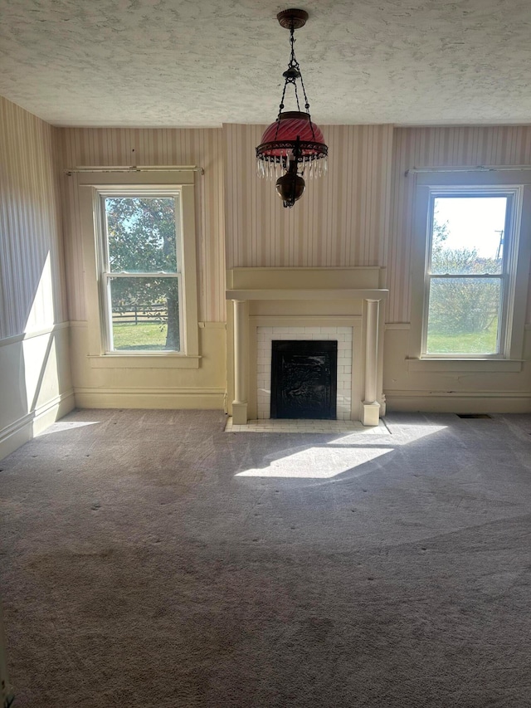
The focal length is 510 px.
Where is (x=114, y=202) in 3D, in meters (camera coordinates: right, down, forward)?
(-1.48, -1.48, 5.04)

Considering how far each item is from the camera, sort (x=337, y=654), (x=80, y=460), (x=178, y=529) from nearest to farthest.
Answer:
(x=337, y=654) < (x=178, y=529) < (x=80, y=460)

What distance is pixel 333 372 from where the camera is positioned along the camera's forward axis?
4898 millimetres

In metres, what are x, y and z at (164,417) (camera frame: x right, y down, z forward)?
(-0.99, 0.62, 5.02)

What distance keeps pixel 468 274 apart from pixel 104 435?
3.75m

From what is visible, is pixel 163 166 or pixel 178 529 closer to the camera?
pixel 178 529

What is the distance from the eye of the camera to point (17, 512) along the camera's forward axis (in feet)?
10.1

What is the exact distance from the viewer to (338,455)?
400 centimetres

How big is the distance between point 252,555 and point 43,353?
2.99m

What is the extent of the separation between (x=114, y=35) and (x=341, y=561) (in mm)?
3073

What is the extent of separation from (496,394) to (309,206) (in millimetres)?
2639

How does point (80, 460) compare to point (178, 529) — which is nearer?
point (178, 529)

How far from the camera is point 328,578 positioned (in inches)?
95.0

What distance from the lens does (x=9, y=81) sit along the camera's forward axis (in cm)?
358

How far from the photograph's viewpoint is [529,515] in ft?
9.91

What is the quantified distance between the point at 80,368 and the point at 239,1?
3.78m

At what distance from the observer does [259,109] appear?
165 inches

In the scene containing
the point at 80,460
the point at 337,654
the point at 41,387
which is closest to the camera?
the point at 337,654

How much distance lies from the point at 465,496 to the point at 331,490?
0.85 metres

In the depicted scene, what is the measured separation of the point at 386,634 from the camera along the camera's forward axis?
205cm

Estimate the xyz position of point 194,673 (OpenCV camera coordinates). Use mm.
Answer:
(-258, 1162, 1864)

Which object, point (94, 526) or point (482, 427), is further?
point (482, 427)

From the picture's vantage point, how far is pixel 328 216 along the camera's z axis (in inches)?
185
